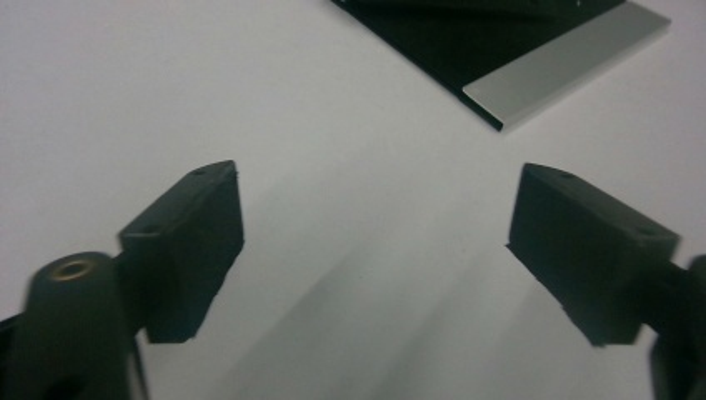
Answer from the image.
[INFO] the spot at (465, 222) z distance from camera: 14.1 cm
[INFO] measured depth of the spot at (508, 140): 16.5 cm
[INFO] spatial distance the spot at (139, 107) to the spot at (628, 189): 22.3 cm
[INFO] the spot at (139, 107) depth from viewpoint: 17.1 cm
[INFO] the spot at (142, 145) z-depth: 15.8 cm
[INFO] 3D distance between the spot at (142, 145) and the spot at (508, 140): 16.4 cm
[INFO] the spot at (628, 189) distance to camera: 15.1 cm
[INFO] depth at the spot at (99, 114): 16.8 cm
